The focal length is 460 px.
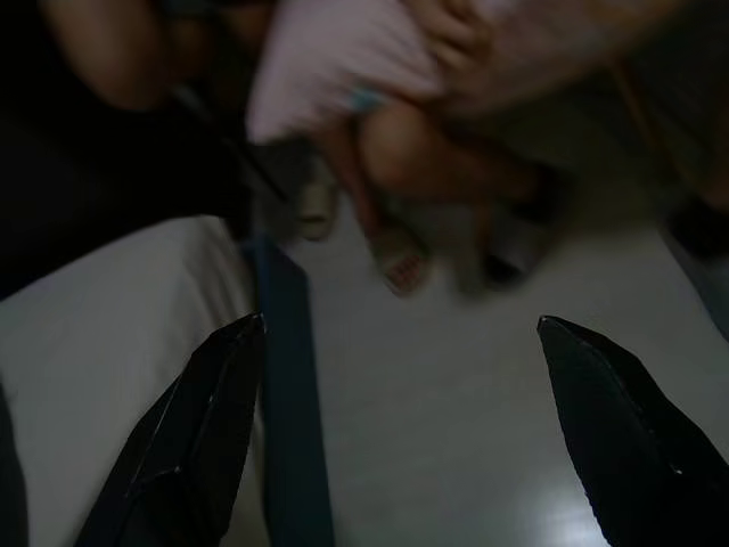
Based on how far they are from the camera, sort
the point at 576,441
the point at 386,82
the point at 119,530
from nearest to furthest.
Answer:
1. the point at 119,530
2. the point at 576,441
3. the point at 386,82

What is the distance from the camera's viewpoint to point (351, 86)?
0.569 metres

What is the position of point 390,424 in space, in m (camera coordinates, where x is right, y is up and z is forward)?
(0.051, -0.307, 0.886)

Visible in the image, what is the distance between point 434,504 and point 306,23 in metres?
0.774

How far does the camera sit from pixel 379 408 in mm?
908

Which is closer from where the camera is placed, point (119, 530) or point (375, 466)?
point (119, 530)

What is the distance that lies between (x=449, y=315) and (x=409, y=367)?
134 mm

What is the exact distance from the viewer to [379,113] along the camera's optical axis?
569 mm

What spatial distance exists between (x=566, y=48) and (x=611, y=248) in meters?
0.483

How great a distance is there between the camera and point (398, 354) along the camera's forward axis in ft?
3.115

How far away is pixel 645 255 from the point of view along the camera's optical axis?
0.825m

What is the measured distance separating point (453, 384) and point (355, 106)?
54.2cm

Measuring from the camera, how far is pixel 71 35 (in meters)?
0.676

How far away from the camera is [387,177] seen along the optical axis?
1.895 ft

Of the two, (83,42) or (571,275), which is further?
(571,275)

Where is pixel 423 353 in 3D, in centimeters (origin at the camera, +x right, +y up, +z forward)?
(11.9, -17.9, 92.7)

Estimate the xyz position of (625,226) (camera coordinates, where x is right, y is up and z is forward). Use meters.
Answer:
(0.493, 0.071, 0.867)

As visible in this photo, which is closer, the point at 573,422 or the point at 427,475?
the point at 573,422

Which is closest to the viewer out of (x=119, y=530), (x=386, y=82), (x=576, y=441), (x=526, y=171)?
(x=119, y=530)

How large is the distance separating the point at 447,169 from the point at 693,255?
0.457 m

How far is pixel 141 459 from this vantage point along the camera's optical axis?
0.218ft

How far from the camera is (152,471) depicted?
0.211ft

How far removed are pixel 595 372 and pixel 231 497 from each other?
71mm
